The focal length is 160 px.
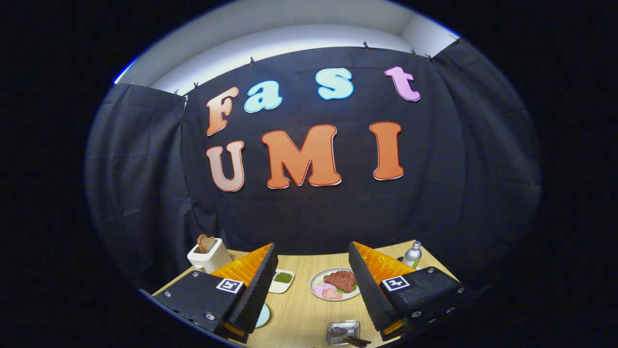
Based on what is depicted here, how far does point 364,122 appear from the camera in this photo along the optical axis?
66.3 centimetres

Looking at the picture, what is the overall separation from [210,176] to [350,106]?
939mm

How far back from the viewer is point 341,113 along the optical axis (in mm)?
673

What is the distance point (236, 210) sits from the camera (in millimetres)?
863

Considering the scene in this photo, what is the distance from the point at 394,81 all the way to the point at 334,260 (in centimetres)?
108.8

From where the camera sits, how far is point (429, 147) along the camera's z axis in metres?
0.623

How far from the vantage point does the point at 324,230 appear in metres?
0.784

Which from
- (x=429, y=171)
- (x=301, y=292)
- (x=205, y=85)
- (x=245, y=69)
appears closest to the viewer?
(x=301, y=292)

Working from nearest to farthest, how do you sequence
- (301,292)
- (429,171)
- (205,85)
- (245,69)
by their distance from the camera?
1. (301,292)
2. (429,171)
3. (245,69)
4. (205,85)

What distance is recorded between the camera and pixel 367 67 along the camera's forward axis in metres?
0.603

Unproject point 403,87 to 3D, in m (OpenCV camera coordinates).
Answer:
(0.464, -0.551, 0.583)

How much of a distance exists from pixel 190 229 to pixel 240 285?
46.94 inches

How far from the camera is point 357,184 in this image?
720 mm

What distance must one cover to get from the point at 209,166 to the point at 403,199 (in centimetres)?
114.3

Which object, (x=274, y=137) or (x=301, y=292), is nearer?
(x=301, y=292)

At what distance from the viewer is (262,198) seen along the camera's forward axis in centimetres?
81.1

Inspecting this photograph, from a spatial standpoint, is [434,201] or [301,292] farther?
[434,201]

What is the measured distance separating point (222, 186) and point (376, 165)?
873mm

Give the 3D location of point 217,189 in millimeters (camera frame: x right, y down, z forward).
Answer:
(-600, 63, 863)

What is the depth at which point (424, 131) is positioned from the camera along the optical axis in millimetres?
613

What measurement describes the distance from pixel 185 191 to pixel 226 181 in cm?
40.8

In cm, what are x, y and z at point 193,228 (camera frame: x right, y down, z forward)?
(-87.3, 40.4, 85.5)

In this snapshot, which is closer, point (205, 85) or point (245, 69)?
point (245, 69)
